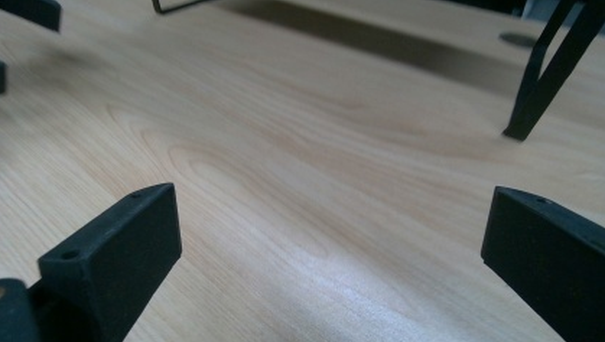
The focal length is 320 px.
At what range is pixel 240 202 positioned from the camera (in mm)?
225

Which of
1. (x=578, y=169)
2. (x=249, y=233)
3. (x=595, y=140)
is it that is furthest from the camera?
(x=595, y=140)

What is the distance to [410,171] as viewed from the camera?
0.830 ft

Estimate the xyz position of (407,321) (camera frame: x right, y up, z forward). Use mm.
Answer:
(56, -80, 167)

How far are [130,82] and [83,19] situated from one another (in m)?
0.259

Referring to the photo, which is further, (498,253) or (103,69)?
(103,69)

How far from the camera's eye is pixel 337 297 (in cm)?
17.6

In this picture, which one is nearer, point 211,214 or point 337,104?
point 211,214

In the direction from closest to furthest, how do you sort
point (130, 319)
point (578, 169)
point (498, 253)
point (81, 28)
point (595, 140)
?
point (130, 319)
point (498, 253)
point (578, 169)
point (595, 140)
point (81, 28)

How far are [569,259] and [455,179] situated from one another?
0.621ft

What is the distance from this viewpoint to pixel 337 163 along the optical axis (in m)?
0.258

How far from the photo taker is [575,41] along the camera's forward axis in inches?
9.50

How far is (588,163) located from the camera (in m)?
0.265

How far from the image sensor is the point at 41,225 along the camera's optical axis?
0.206 meters

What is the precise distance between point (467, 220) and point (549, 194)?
78 millimetres

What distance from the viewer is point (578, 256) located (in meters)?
0.067

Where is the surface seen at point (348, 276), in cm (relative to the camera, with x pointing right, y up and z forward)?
(2.7, -6.2, 18.5)

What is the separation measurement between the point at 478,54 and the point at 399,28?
0.127 meters

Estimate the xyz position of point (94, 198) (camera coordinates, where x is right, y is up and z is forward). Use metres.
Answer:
(-0.150, -0.020, 0.225)

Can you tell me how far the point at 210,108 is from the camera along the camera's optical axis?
0.314 meters

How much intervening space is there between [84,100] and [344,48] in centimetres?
31.6

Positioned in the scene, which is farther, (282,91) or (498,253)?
(282,91)
